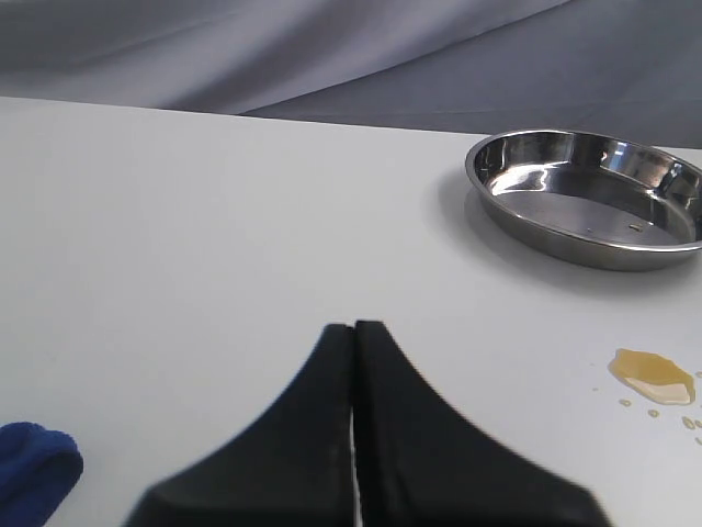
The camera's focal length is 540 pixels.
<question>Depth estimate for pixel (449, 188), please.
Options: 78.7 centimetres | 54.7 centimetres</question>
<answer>54.7 centimetres</answer>
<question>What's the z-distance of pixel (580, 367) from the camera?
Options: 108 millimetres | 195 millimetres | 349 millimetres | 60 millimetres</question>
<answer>349 millimetres</answer>
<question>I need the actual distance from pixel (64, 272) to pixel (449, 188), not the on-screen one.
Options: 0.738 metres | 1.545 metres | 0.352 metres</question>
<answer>0.352 metres</answer>
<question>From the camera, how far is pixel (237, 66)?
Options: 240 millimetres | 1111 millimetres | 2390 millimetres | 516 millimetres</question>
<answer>1111 millimetres</answer>
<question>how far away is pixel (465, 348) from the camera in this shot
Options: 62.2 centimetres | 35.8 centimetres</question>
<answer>35.8 centimetres</answer>
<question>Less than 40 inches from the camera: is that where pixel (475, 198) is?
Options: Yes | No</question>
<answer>Yes</answer>
